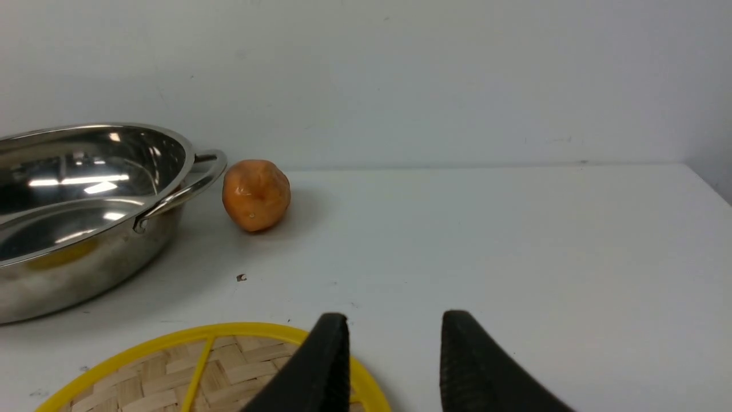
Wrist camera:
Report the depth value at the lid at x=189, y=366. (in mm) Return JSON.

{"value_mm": 303}

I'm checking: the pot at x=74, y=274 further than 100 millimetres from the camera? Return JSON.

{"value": true}

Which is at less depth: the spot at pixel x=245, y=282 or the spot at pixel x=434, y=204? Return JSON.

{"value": "spot at pixel x=245, y=282"}

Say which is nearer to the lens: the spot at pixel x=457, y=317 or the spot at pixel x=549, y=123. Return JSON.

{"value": "spot at pixel x=457, y=317"}

